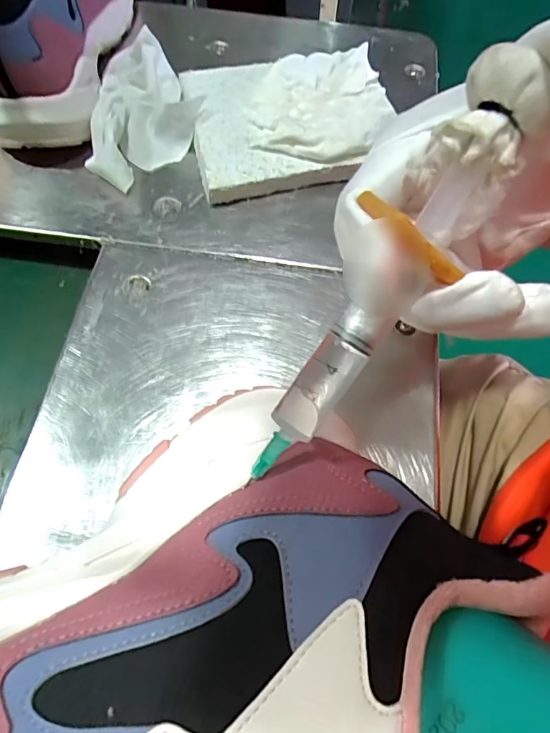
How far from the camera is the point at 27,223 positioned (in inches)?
12.74

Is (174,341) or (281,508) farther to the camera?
(174,341)

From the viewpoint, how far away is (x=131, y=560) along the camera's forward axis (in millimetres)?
147

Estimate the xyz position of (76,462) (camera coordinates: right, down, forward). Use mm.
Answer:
(-110, 53, 252)

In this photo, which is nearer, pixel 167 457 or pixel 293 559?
pixel 293 559

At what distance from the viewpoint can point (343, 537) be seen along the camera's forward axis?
0.461ft

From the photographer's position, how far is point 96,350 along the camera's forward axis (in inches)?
11.26

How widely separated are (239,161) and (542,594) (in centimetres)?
31.2

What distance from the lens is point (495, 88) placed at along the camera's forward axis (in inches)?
5.13

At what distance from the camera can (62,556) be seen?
155mm

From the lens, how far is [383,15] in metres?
1.705

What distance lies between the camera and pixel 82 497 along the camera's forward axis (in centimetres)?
24.0

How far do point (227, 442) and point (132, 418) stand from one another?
0.366ft

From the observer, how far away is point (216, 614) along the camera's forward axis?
12.3 centimetres

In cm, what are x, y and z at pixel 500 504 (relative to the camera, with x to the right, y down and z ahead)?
(18.3, 11.2, 36.6)

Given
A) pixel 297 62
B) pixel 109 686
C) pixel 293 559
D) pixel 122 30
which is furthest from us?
pixel 122 30

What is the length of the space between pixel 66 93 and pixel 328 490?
1.131 ft

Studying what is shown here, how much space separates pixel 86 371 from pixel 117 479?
0.073 meters

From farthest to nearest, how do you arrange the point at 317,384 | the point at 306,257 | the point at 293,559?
the point at 306,257 → the point at 317,384 → the point at 293,559

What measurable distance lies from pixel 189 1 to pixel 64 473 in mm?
1467

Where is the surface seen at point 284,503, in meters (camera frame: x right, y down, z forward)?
(0.003, 0.046, 0.151)

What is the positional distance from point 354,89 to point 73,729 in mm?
405

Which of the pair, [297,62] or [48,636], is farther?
[297,62]
